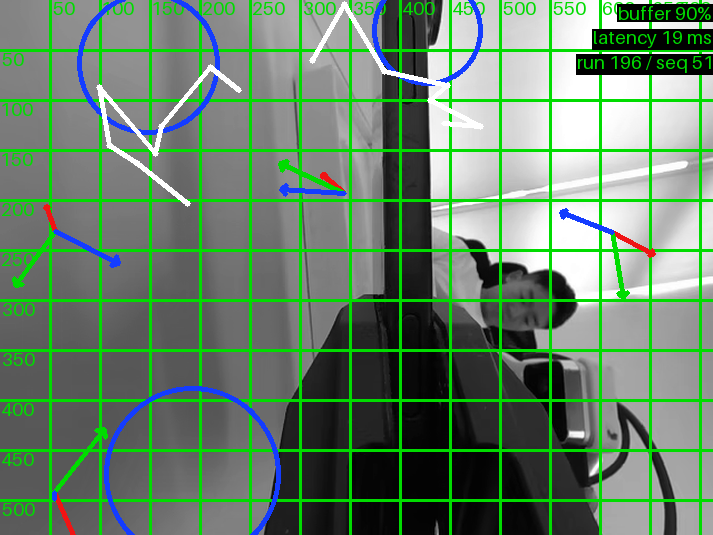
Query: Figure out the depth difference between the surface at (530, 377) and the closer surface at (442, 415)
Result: 17.8 centimeters.
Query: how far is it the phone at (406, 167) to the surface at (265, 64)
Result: 19.5 centimeters.
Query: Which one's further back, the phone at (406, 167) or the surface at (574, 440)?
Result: The surface at (574, 440).
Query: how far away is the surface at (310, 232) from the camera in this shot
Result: 25.5 centimeters.
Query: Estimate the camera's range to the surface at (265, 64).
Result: 23.9 centimeters.
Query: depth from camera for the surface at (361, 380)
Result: 6.4 centimeters.
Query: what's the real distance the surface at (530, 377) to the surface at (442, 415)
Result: 20.0 centimeters.
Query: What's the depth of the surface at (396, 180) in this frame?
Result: 7.9 centimeters.
